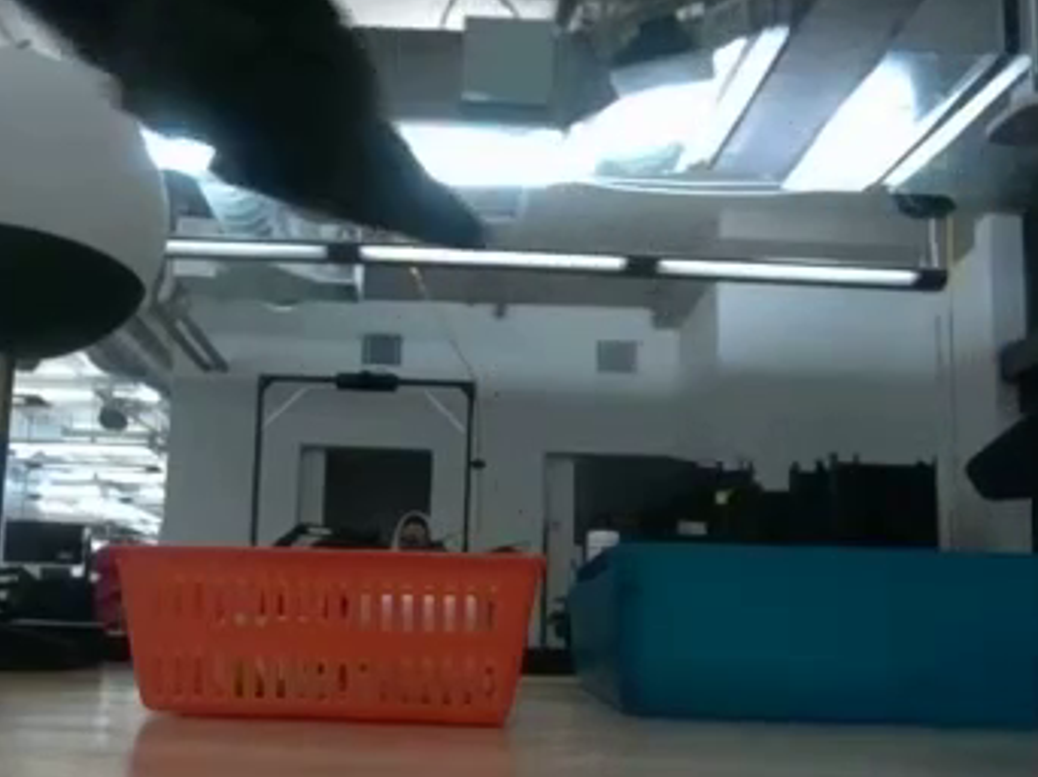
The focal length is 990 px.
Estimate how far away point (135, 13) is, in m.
0.256
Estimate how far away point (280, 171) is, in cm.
32.2
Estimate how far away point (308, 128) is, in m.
0.320
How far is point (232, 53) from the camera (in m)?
0.276
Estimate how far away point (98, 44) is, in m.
0.325
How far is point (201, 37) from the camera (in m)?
0.253
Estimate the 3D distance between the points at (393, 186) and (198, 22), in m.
0.092
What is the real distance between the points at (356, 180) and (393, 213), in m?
0.016
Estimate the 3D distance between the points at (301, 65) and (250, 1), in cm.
5.5
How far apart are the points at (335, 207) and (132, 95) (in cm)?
8.6
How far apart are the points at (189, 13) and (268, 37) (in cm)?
6.1
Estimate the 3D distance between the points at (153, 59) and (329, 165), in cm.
8.4
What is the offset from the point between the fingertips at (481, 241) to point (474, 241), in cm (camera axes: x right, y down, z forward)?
-0.2, 0.1, -0.4
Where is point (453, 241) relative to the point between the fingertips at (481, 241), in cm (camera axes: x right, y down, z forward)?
-1.0, 0.1, -0.5
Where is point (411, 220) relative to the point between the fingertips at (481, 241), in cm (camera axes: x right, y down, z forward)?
-2.4, -0.5, -0.8
